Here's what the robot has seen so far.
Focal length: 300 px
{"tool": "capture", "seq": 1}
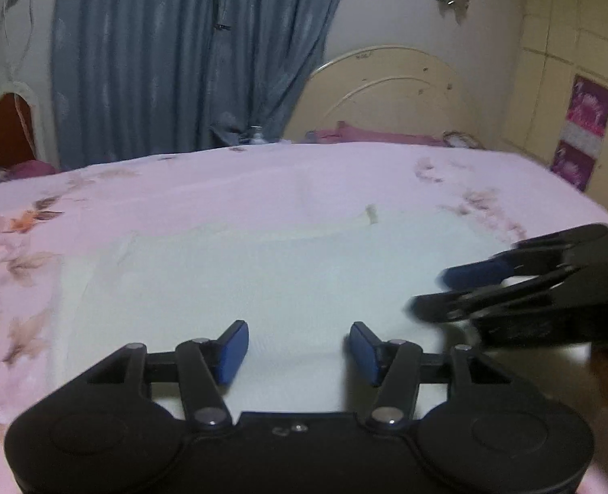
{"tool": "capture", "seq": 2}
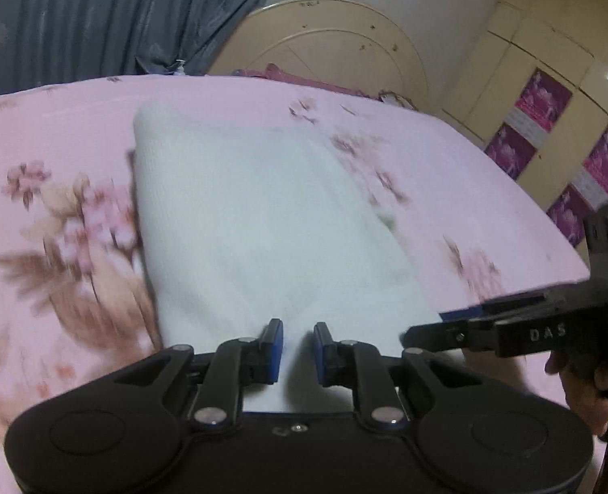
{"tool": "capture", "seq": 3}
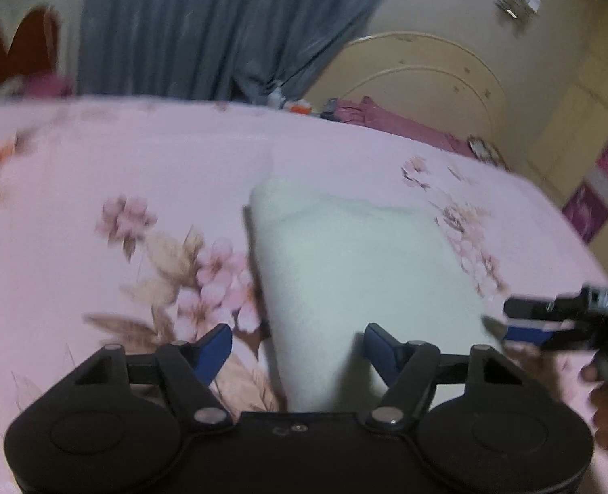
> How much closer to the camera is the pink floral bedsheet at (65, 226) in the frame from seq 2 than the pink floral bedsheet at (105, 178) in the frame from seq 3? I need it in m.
0.065 metres
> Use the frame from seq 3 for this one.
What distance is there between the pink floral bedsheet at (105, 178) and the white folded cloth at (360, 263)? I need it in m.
roughly 0.228 metres
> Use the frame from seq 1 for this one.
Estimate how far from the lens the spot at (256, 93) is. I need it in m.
roughly 1.315 metres
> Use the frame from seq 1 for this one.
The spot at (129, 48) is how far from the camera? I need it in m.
roughly 0.930 metres
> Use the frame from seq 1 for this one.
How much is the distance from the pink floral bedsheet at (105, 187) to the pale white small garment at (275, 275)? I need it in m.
roughly 0.234 metres
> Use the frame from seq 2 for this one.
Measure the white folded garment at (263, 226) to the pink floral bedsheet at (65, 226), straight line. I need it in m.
roughly 0.141 metres
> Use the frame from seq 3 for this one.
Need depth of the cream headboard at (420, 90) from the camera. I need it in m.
roughly 1.484 metres
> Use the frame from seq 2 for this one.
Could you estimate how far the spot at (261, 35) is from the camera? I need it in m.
roughly 1.269 metres
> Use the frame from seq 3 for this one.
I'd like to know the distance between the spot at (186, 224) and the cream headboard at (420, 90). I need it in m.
roughly 1.736 metres
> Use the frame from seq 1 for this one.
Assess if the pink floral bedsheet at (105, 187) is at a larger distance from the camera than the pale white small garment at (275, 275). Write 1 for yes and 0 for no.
1
